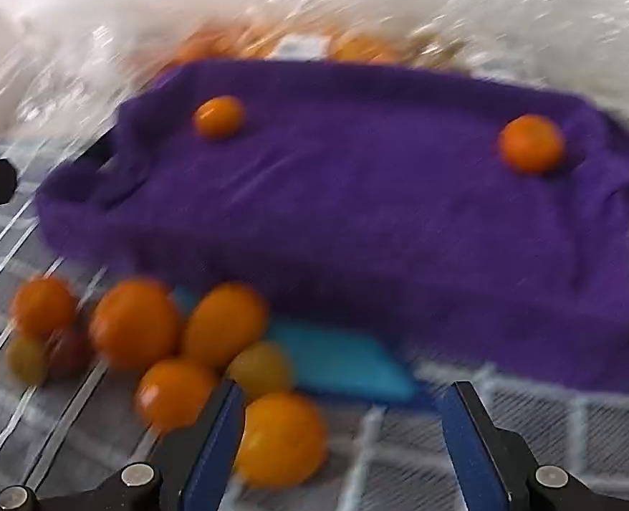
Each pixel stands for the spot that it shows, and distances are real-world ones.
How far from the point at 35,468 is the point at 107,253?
0.118m

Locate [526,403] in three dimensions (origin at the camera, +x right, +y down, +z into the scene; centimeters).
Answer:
(8.6, 6.0, 15.8)

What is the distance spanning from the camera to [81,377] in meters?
0.185

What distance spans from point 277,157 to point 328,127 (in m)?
0.048

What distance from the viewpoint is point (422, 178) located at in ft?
0.850

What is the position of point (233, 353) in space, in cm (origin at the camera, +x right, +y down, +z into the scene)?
(-3.3, 3.9, 17.3)

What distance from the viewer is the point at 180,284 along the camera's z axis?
0.211 meters

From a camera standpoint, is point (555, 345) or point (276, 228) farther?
point (276, 228)

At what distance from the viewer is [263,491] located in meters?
0.146

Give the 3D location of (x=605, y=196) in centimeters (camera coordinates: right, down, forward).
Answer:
(15.2, -3.3, 19.4)

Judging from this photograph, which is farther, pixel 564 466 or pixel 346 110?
pixel 346 110

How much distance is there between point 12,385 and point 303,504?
16.3 cm

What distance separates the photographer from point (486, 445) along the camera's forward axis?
2.89 inches

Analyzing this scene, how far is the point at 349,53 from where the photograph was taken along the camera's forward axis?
0.362 m

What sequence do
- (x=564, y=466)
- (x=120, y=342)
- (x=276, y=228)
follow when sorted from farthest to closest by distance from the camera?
1. (x=276, y=228)
2. (x=120, y=342)
3. (x=564, y=466)

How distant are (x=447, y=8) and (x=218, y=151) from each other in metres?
0.250

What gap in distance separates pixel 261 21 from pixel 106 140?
0.703 feet

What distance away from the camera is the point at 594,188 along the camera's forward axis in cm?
20.8

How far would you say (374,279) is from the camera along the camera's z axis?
16.9 cm

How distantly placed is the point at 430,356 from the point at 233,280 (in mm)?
93

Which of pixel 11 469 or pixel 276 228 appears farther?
pixel 276 228

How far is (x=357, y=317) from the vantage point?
0.184m

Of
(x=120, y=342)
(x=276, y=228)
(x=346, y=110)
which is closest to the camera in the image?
(x=120, y=342)
